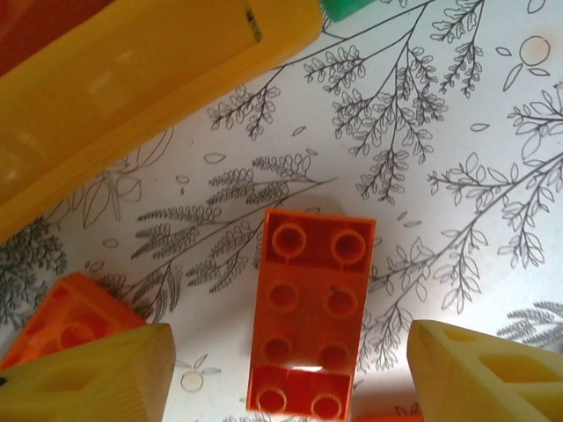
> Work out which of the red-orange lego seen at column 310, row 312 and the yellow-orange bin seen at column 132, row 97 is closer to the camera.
the yellow-orange bin
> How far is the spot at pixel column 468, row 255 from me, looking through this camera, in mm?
115 millimetres
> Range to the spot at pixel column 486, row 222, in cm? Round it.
11 centimetres
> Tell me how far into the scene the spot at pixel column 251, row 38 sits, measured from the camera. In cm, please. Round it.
8 centimetres
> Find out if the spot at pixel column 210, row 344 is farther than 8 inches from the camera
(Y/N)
N
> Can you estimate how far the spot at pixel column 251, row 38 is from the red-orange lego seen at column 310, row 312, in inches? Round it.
3 inches
